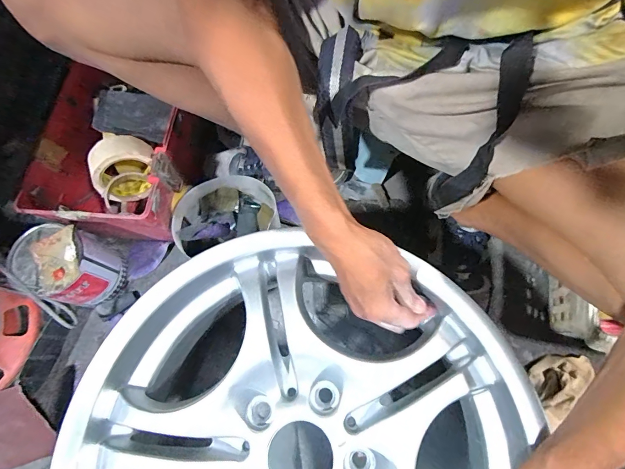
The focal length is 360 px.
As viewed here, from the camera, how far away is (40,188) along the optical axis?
545 mm

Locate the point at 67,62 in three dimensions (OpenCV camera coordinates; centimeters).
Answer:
(-38.9, -27.5, 57.5)

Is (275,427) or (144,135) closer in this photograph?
(275,427)

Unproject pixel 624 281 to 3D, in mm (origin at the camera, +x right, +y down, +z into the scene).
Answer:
(246, 37, 281)

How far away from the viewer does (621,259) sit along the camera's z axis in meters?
0.276

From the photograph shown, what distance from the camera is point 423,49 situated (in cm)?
32.4

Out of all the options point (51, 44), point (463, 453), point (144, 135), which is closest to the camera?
point (51, 44)

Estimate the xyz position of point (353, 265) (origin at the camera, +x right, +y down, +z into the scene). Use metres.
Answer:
(0.037, 0.027, 0.325)

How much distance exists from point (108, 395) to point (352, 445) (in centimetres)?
25.8

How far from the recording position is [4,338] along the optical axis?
1.720 feet

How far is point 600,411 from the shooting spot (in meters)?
0.243

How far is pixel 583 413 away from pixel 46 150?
27.94 inches

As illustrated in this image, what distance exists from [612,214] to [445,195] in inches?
6.81

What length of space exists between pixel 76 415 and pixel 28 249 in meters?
0.270

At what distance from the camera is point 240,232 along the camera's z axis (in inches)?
24.34

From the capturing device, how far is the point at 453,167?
1.319 ft

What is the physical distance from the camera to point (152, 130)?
1.940 feet

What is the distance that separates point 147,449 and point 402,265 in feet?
1.072

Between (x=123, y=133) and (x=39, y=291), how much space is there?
10.13 inches

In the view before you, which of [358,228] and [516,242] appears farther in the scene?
[516,242]

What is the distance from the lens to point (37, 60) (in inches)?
21.37

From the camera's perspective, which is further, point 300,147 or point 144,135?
point 144,135

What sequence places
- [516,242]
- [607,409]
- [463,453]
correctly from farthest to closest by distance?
[463,453]
[516,242]
[607,409]
